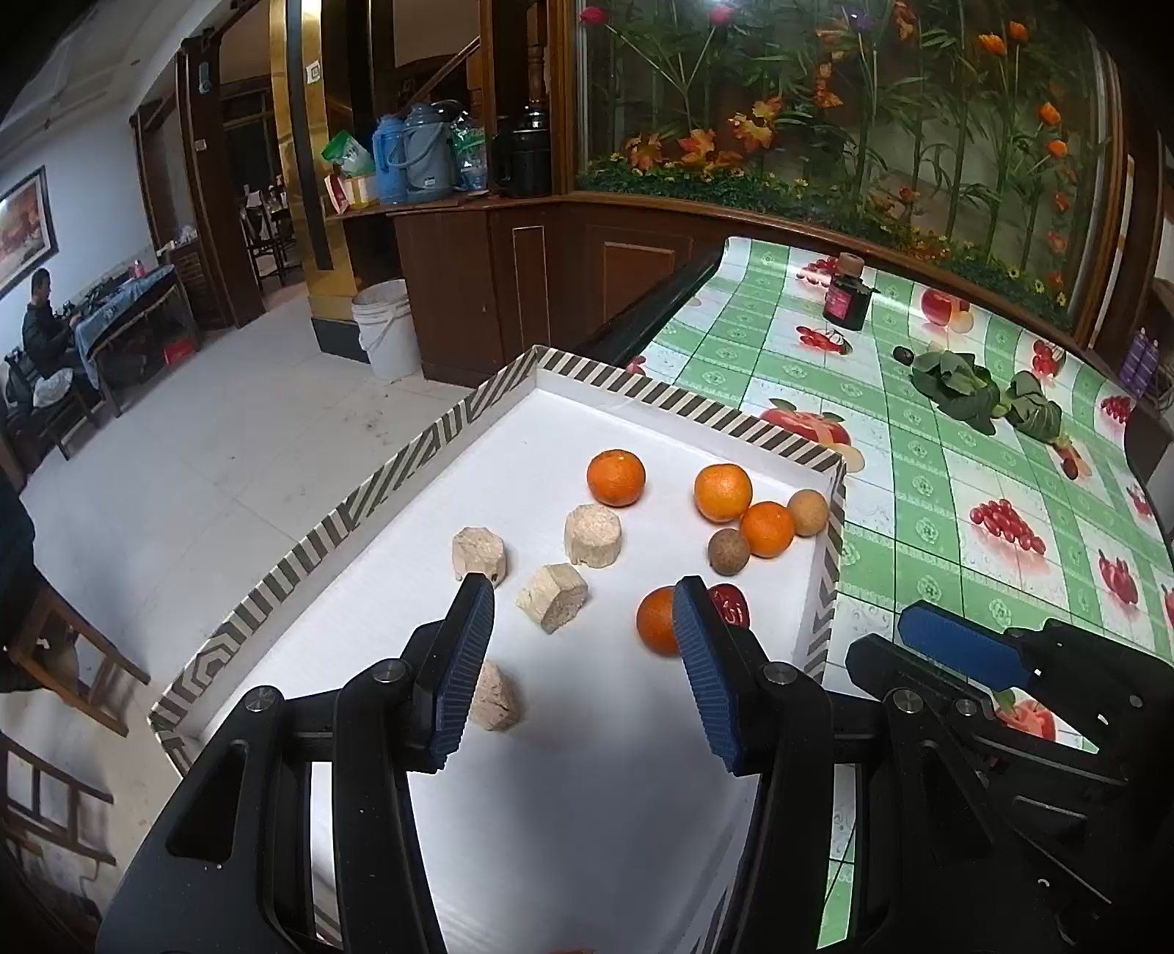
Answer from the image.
**To get the brown round fruit near (727, 544) sharp after focusing on the cork lid, would the focus have to move closer in?
A) no
B) yes**
B)

**Assuming the cork lid and the orange near (723, 492) were identical in real size, which would cover fewer pixels, the cork lid or the orange near (723, 492)?
A) the cork lid
B) the orange**
A)

**To slide the cork lid to the nearest side edge of the photo, which way should it move, left or right?
A) left
B) right**
B)

**If the cork lid were pushed directly toward the centre of the photo, which way would it move in the image, right or left?
A) left
B) right**
A)

